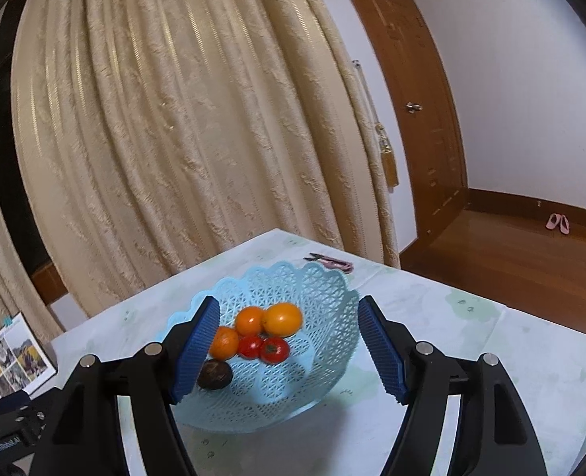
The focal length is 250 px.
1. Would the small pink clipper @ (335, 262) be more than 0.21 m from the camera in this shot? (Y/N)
Y.
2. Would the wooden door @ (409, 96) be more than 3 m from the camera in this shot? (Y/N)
N.
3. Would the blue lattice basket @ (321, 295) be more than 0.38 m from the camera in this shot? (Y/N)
N.
